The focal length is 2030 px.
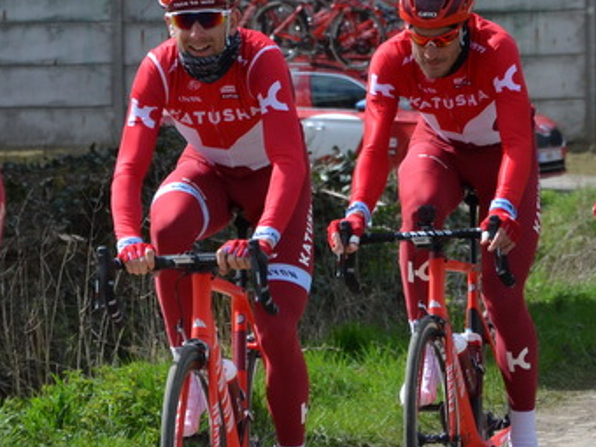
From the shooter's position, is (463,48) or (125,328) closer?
(463,48)

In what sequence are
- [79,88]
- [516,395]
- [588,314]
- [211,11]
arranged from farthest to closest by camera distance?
[79,88] → [588,314] → [516,395] → [211,11]

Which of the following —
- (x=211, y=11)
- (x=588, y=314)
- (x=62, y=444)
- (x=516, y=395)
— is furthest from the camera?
(x=588, y=314)

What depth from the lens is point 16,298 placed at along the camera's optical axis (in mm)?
13575

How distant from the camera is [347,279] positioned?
26.3 ft

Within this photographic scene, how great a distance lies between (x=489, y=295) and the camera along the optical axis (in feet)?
28.3

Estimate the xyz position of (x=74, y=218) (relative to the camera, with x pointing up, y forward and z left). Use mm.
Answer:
(40, 14741, 1624)

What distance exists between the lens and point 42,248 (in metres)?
13.9

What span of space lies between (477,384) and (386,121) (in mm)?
1146

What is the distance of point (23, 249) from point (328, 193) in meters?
2.79

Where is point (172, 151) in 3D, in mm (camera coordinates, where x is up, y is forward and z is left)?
(565, 15970, 983)

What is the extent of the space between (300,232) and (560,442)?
14.6 feet

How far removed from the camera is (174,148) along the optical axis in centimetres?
1610

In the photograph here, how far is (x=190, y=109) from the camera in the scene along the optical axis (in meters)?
7.54

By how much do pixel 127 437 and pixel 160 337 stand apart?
1901mm

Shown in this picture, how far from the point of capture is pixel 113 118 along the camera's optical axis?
3358cm

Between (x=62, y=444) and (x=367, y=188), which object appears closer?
(x=367, y=188)

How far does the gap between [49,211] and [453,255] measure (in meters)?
2.89

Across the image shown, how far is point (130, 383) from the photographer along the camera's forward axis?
11671 mm

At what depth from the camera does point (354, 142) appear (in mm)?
26333

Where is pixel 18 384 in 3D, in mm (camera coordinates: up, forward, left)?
(-1002, 12549, 1737)

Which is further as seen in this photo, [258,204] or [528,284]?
[528,284]

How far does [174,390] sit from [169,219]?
2.78 feet
